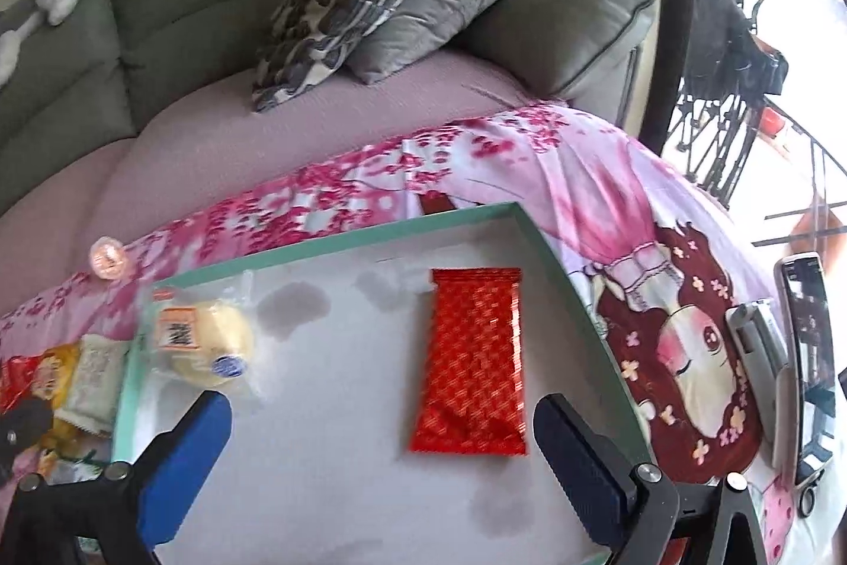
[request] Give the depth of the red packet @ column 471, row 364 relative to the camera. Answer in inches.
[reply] The depth is 7.5 inches.
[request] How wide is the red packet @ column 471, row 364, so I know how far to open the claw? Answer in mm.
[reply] That'd be about 55 millimeters.
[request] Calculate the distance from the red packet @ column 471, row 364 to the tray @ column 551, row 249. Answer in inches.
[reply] Just about 3.6 inches.
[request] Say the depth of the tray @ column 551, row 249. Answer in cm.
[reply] 21.1 centimeters, roughly.
